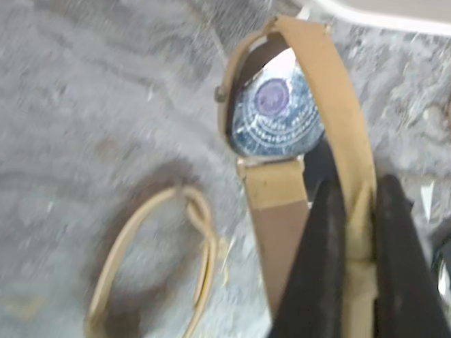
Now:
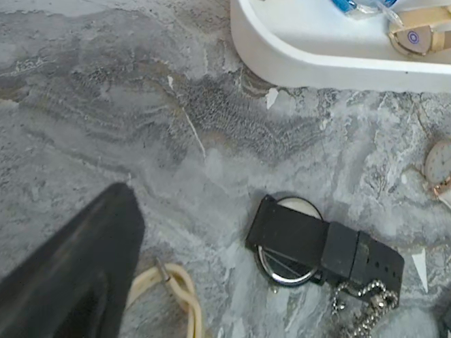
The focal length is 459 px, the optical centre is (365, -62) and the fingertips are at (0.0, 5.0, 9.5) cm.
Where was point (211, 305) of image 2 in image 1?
[226, 217]
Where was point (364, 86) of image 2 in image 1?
[403, 27]
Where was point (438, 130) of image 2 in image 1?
out of view
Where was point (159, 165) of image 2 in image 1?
[181, 79]
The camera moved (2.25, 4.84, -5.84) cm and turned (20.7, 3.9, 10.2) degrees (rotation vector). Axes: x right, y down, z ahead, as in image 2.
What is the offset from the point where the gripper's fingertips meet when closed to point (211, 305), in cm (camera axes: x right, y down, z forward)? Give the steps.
Match in image 1: (226, 217)
Lens distortion: small
Without the rotation = (226, 217) rotated by (-20.7, -3.9, -10.2) degrees = (220, 577)
Shift in y = 577 − 305 = 272 px
Pixels from centre = 577 − (-62) = 639 px
Depth = (focal length × move down − pixels from centre × move ahead) ÷ shift = (459 × 4.84 − 639 × (-5.84)) ÷ 272 = (2221.56 − (-3731.76)) ÷ 272 = 5953.32 ÷ 272 = 21.9 cm
Right of the camera ≈ -7.3 cm
Down from the camera ≈ 16.4 cm
Offset = (right, down, depth) − fingertips = (-7.3, 16.4, 21.9) − (0.0, 5.0, 9.5) = (-7.3, 11.4, 12.4) cm
Would the fingertips close on that exact spot? no
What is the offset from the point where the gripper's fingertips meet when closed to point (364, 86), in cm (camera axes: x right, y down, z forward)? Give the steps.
Match in image 1: (403, 27)
Lens distortion: small
Without the rotation = (403, 27) rotated by (-20.7, -3.9, -10.2) degrees = (408, 212)
Shift in y = 212 − 86 = 126 px
Pixels from centre = 212 − (-62) = 274 px
Depth = (focal length × move down − pixels from centre × move ahead) ÷ shift = (459 × 4.84 − 274 × (-5.84)) ÷ 126 = (2221.56 − (-1600.16)) ÷ 126 = 3821.72 ÷ 126 = 30.3 cm
Right of the camera ≈ -0.1 cm
Down from the camera ≈ 9.2 cm
Offset = (right, down, depth) − fingertips = (-0.1, 9.2, 30.3) − (0.0, 5.0, 9.5) = (-0.1, 4.2, 20.8) cm
Would the fingertips close on that exact spot? no
